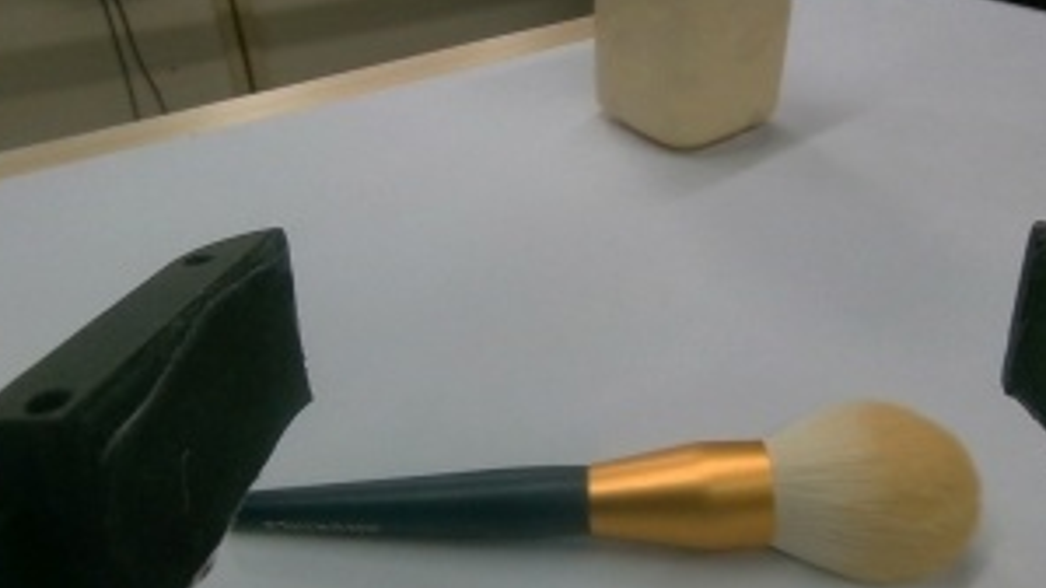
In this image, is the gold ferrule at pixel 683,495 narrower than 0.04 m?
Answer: yes
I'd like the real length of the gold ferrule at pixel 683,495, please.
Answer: The maximum extent of the gold ferrule at pixel 683,495 is roughly 0.045 m.
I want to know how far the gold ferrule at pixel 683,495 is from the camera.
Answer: From the viewpoint of this photo, the gold ferrule at pixel 683,495 is 0.187 m away.
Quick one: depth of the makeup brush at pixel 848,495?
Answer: The makeup brush at pixel 848,495 sits 0.178 m from the camera.
